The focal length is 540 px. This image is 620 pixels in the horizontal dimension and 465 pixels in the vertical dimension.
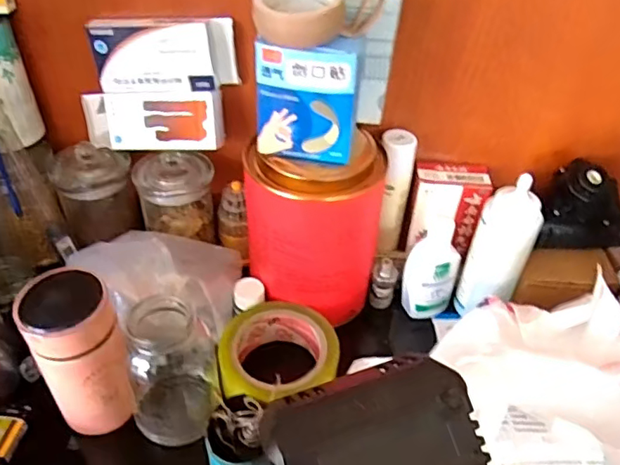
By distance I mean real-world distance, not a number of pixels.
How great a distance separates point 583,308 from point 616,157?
8.34 inches

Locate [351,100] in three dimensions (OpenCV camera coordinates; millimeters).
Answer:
(31, -100, 412)

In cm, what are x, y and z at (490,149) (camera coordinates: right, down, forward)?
(18.5, -8.5, 55.7)

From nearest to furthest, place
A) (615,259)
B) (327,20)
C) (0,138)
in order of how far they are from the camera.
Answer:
(327,20) < (0,138) < (615,259)

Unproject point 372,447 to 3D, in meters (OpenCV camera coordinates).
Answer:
(0.026, 0.091, 0.231)

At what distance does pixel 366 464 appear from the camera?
0.228 m

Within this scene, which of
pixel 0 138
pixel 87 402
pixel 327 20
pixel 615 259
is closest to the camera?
pixel 327 20

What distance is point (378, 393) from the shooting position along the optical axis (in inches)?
9.32

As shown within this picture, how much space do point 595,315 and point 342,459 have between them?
0.276 metres

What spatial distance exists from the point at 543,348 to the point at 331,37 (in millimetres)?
286

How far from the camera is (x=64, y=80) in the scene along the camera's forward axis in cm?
53.9

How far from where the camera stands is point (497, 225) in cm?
49.5

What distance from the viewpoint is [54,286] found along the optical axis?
468 millimetres

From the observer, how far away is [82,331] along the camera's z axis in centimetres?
38.3

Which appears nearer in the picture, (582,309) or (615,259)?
(582,309)

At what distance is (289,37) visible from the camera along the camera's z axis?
1.263 ft

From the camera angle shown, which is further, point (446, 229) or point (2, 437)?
point (446, 229)

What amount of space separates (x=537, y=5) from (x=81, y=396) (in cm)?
49.2

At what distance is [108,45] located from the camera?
19.19 inches

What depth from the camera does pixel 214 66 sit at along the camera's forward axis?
0.515 metres

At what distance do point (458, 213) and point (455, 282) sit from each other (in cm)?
7.1

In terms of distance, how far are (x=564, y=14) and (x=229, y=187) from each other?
34.7 centimetres
